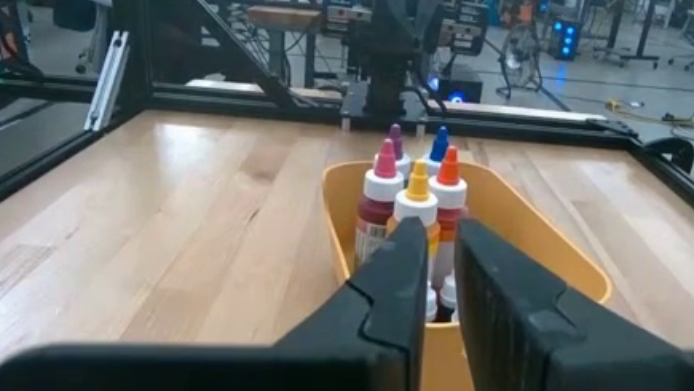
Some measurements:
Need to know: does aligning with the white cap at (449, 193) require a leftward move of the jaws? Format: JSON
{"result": false}
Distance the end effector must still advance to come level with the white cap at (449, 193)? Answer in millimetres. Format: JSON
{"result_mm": 215}
